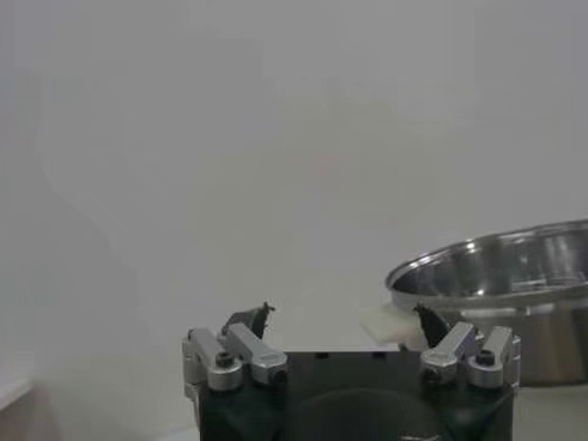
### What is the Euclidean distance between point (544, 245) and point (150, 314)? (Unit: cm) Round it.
Approximately 62 centimetres.

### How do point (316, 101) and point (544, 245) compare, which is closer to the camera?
Point (544, 245).

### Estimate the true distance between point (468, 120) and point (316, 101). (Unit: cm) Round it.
Approximately 27 centimetres.

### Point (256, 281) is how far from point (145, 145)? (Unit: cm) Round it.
Approximately 29 centimetres.

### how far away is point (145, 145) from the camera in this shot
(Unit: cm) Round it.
Approximately 66 centimetres.

